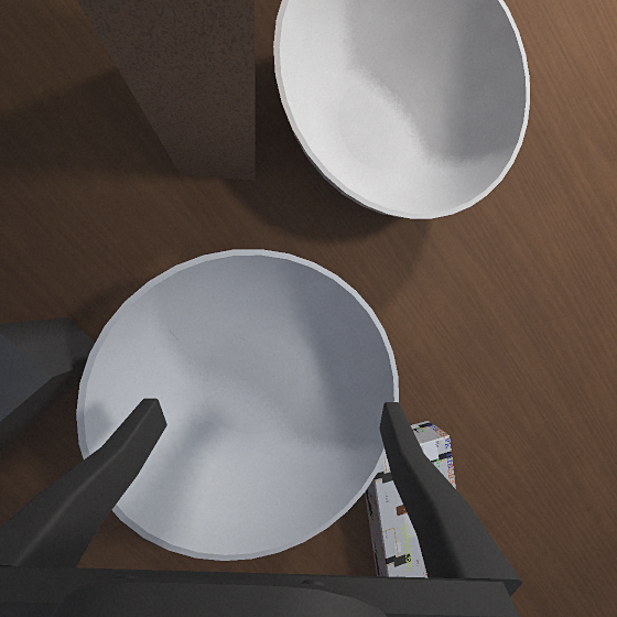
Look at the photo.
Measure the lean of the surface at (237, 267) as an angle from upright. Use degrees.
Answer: 30°.
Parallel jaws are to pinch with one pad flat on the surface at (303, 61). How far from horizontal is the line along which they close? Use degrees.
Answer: 41°.
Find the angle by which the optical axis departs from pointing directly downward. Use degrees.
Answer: 11°.
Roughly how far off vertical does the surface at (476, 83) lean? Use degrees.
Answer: 39°.
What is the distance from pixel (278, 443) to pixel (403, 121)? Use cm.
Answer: 24.2 centimeters.
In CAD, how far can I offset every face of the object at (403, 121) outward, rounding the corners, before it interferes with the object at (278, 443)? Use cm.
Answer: 4.0 centimeters.
